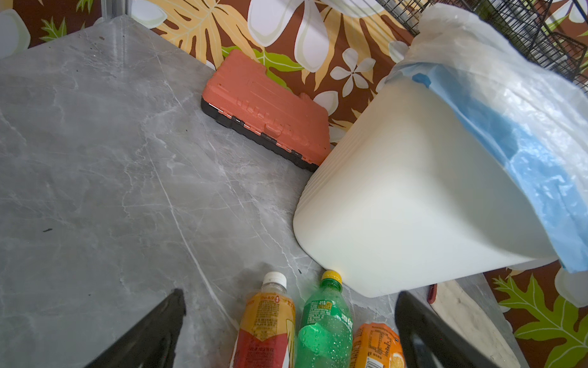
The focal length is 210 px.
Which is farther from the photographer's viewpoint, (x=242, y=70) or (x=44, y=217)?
(x=242, y=70)

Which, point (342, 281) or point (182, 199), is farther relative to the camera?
point (342, 281)

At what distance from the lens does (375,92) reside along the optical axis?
0.529 m

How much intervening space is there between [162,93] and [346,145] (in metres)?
0.322

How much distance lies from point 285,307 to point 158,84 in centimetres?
39.3

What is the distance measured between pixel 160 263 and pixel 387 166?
0.258 meters

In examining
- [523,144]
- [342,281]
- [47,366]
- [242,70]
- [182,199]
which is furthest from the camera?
[242,70]

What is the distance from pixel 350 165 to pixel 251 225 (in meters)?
0.166

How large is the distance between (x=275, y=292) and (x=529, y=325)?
814mm

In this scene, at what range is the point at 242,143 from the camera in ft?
1.321

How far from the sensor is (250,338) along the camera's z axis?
0.197 m

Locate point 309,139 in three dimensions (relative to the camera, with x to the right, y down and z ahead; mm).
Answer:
(31, -82, 430)

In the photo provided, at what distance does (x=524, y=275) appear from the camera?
2.175 feet

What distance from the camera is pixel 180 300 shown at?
0.306ft

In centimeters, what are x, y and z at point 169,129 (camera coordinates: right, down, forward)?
(-19.6, -8.0, 33.2)

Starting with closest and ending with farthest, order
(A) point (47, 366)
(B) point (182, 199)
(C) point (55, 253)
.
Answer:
1. (A) point (47, 366)
2. (C) point (55, 253)
3. (B) point (182, 199)

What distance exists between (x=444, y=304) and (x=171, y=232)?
0.533m

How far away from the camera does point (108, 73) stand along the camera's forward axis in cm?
32.6

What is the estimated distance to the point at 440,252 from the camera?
0.237m

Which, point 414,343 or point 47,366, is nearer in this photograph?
point 414,343

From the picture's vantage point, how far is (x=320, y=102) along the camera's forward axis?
55.4 centimetres

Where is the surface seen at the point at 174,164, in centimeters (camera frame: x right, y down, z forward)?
(-17.3, -2.6, 30.3)

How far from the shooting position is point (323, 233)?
0.967 feet
